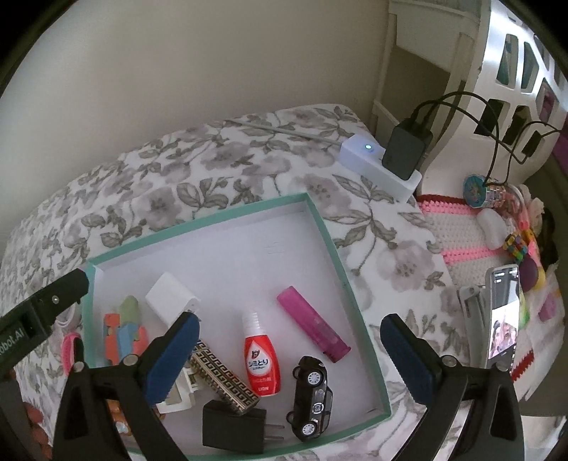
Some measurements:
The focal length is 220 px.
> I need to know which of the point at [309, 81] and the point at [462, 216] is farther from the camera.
point at [309, 81]
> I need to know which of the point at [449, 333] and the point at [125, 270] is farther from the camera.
point at [125, 270]
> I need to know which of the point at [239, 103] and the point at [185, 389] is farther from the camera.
point at [239, 103]
